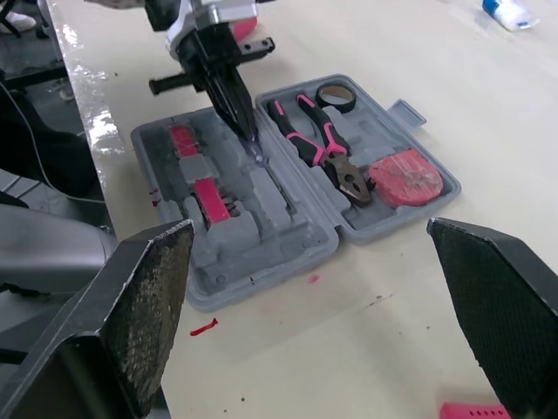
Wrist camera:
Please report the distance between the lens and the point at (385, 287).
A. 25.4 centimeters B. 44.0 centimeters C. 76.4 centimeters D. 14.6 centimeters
A. 25.4 centimeters
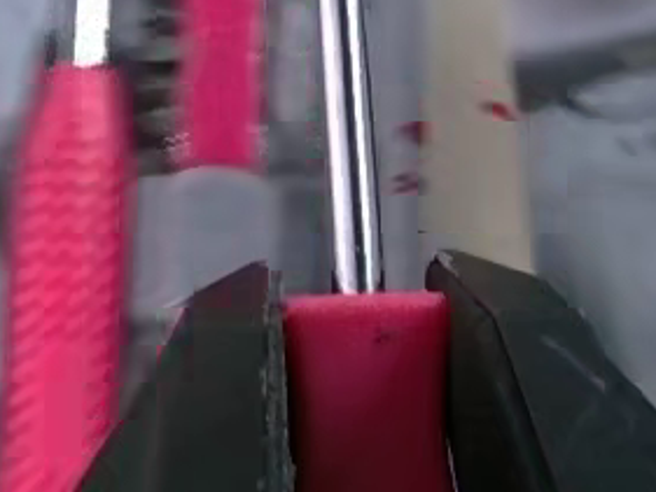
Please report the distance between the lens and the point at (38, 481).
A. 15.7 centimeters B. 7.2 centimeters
A. 15.7 centimeters
